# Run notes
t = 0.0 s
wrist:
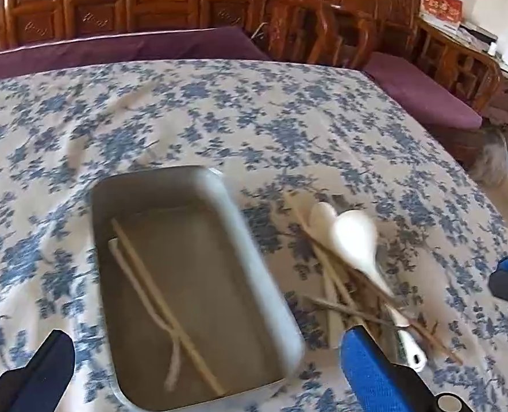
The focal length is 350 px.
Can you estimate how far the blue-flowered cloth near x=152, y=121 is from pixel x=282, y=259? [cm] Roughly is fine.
28 cm
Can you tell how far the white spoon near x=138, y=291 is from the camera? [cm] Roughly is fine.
28 cm
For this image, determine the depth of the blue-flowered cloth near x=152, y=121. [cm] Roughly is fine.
47 cm
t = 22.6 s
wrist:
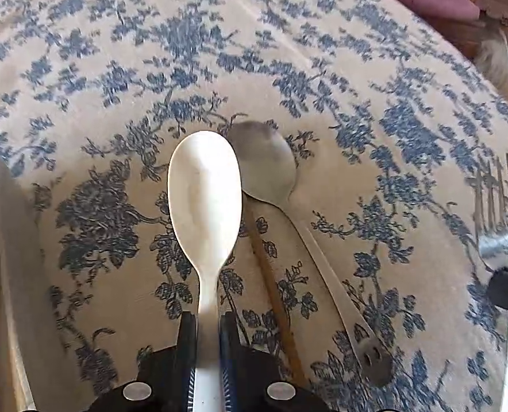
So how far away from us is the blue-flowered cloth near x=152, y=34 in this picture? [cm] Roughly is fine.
29 cm
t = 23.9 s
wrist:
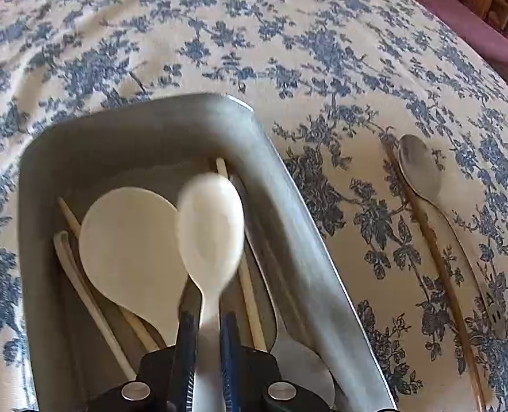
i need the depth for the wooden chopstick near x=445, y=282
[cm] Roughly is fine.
20 cm
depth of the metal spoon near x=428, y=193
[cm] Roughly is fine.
25 cm
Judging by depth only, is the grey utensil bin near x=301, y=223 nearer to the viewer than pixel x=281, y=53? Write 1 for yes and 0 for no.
1
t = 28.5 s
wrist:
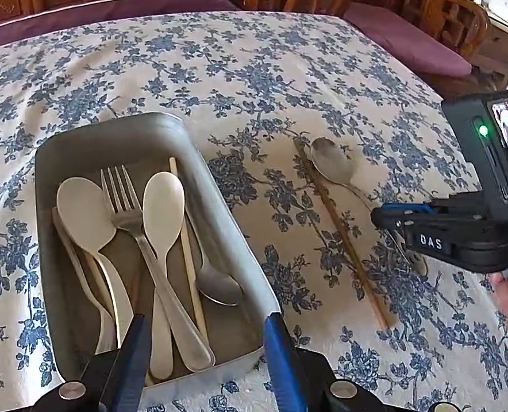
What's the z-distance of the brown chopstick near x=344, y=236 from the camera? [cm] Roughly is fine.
29 cm
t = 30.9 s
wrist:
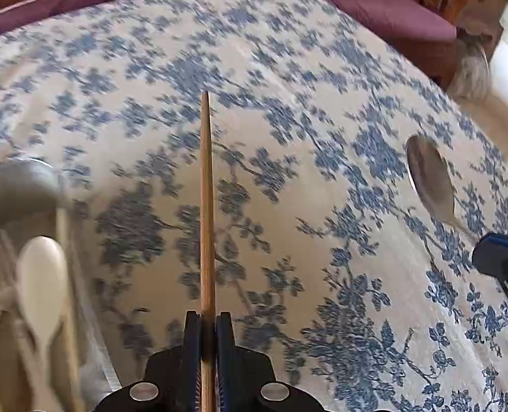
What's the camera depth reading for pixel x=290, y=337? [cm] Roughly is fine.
21 cm
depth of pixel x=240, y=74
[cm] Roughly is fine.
37 cm
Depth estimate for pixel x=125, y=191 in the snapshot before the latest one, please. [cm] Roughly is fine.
28 cm
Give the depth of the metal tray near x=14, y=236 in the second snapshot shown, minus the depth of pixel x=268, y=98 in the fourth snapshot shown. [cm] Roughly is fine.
-29 cm
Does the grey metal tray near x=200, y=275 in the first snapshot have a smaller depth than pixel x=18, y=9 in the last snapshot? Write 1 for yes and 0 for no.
1
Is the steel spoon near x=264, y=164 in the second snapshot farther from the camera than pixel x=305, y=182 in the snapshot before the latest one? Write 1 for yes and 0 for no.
0
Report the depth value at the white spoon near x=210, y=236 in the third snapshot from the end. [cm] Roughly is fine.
15 cm
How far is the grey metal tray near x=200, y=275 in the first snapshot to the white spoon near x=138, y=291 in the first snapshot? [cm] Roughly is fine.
6 cm
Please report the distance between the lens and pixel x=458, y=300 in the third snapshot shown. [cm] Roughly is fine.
20 cm
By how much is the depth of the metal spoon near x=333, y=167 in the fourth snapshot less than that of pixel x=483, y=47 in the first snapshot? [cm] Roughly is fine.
106 cm
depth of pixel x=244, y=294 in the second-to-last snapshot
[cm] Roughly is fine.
24 cm
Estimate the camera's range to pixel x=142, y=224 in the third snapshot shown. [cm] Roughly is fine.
17 cm
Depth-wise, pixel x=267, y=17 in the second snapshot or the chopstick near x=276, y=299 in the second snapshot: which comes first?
the chopstick near x=276, y=299 in the second snapshot
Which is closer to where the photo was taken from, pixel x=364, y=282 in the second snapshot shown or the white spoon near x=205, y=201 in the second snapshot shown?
the white spoon near x=205, y=201 in the second snapshot shown
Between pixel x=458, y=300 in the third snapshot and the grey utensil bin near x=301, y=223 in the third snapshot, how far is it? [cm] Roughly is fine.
14 cm
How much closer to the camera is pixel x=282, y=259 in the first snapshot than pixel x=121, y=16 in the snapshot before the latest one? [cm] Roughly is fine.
51 cm
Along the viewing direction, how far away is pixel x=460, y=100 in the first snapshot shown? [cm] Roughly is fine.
118 cm
